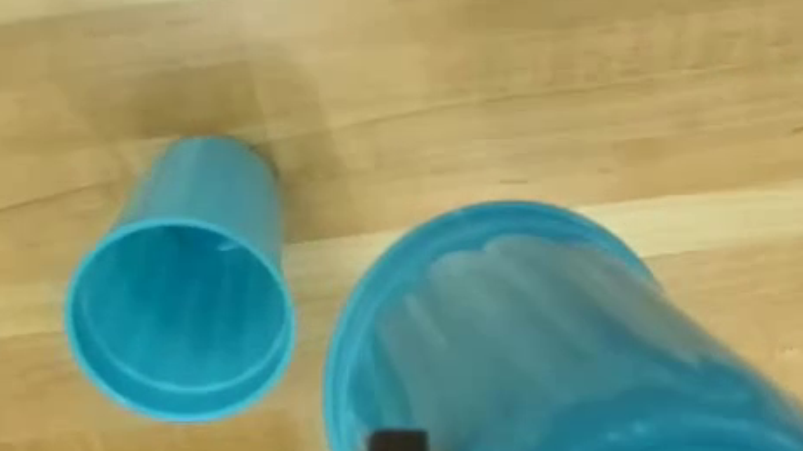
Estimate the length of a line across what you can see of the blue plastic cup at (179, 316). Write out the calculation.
True span ≈ 9.7 cm
Endpoints: (159, 161), (193, 420)
Span in pixels = √((193 - 159)² + (420 - 161)²) = 261 px
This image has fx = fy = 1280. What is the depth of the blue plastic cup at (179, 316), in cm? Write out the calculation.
Depth = focal length · true span / span in pixels = 1280 · 9.7 / 261 = 47.6 cm
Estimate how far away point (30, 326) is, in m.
0.546
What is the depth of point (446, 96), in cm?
50.1
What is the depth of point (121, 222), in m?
0.414
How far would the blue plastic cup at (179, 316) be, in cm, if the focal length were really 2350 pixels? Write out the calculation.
Depth = focal length · true span / span in pixels = 2350 · 9.7 / 261 = 87.3 cm
